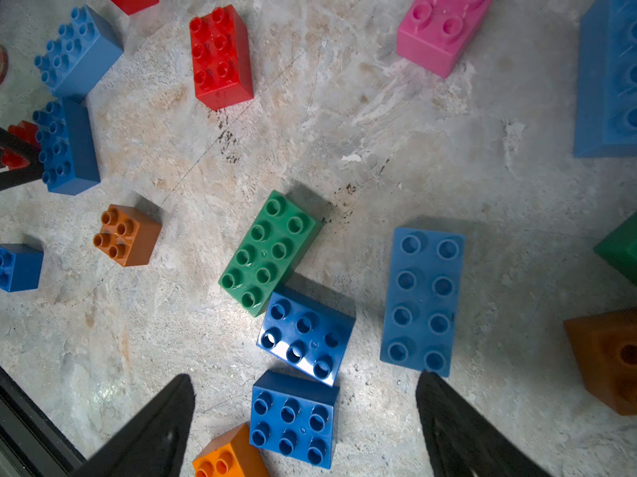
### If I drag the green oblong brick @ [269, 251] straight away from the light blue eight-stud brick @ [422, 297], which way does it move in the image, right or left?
left

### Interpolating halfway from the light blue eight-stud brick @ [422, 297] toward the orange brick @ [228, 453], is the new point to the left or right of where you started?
left

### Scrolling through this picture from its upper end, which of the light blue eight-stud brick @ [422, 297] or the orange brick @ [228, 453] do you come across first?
the light blue eight-stud brick

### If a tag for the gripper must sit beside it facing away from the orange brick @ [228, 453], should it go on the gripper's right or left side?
right

